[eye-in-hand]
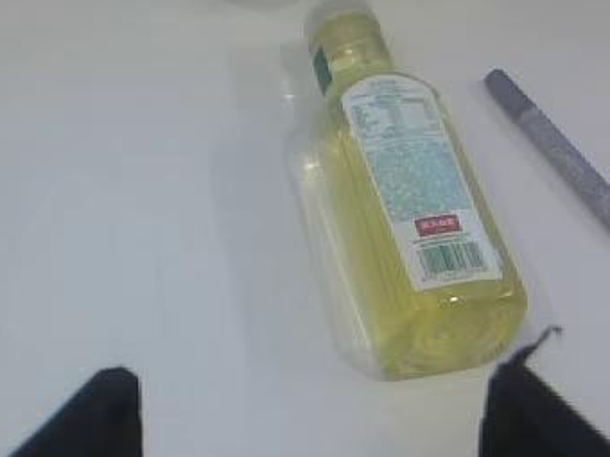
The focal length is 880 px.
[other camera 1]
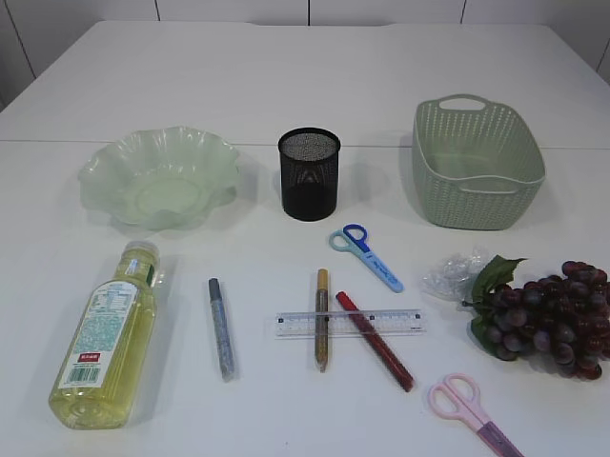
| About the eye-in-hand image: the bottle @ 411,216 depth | 14.4 inches |
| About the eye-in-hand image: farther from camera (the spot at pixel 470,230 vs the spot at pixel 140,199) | the spot at pixel 140,199 |
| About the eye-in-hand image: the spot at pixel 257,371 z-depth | 15.2 inches |
